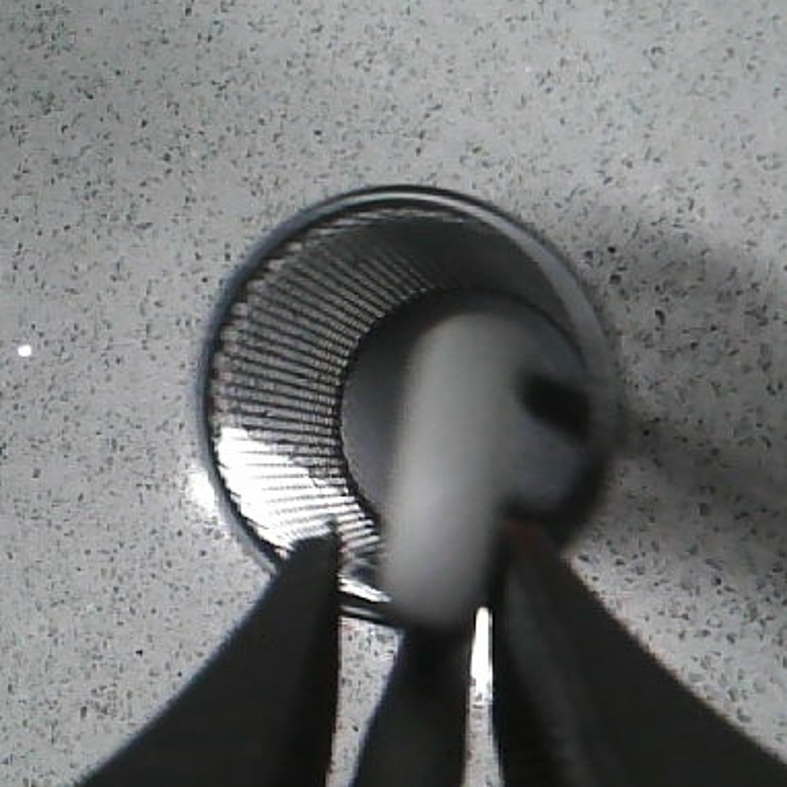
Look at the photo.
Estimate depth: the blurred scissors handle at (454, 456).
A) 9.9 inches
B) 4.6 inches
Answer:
B
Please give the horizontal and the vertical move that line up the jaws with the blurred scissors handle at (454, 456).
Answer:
right: 0.1 inches, up: 0.6 inches
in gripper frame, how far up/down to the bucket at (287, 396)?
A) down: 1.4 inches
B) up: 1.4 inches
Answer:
A
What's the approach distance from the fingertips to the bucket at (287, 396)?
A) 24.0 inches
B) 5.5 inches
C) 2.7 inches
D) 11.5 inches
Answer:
B
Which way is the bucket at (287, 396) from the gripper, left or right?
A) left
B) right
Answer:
A
